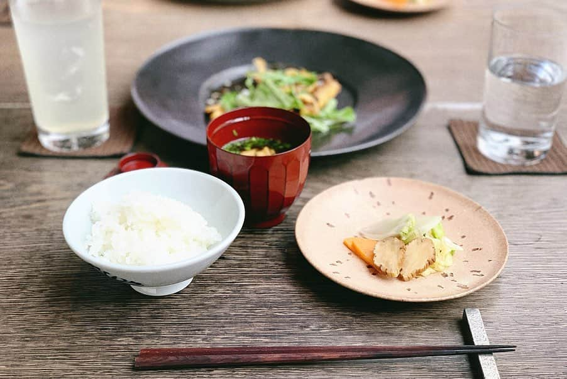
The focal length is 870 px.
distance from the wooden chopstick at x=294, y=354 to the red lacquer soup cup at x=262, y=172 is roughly 14.1 cm
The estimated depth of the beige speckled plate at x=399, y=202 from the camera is 66.9 cm.
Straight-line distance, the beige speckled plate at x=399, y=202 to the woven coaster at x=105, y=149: 26.4 cm.
